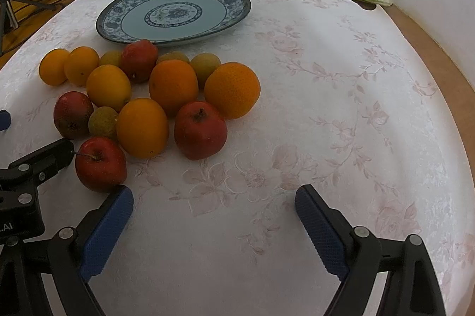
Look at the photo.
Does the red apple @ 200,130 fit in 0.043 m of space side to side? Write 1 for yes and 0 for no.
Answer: 1
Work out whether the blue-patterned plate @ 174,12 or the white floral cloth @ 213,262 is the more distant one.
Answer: The blue-patterned plate is further.
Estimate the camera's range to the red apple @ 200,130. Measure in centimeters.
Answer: Roughly 11.0 cm.
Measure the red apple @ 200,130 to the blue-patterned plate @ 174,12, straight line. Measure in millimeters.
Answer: 184 mm
